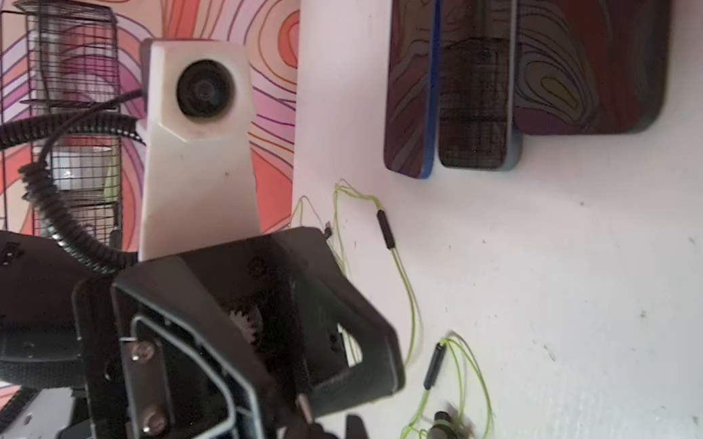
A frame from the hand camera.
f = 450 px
<question>Which is the more faraway one, the point at (513, 78) or the point at (249, 40)?</question>
<answer>point at (249, 40)</answer>
<question>Is the camera more than 16 centimeters away from the point at (491, 289)? Write 1 for yes and 0 for no.</question>
<answer>1</answer>
<question>Camera-to-point at (647, 20) range (centimetres)? Just the number.</question>
<answer>16.6</answer>
<question>What's the depth to the point at (499, 367) (centimetres)? Just the number.</question>
<answer>26.0</answer>
<question>How far does the camera sit from the point at (685, 370) (centimetres)? Just the number.</question>
<answer>16.6</answer>
<question>how far away is the point at (647, 20) from the point at (249, 40)
(Unit: centimetres) Just the number.</question>
<answer>67.3</answer>
